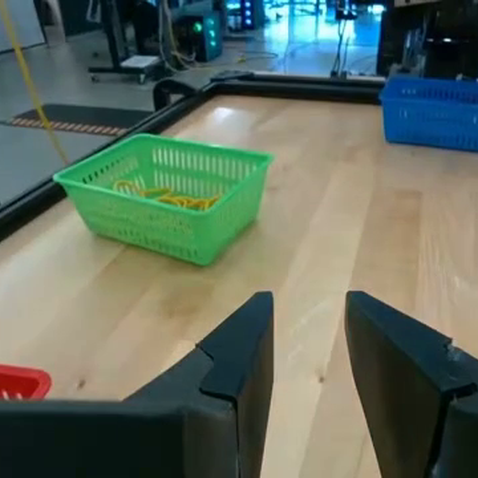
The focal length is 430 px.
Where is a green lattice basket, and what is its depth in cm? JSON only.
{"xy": [175, 230], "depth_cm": 31.7}
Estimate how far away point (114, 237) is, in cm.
36.3
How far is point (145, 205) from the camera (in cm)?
31.2
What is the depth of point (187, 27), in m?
4.75
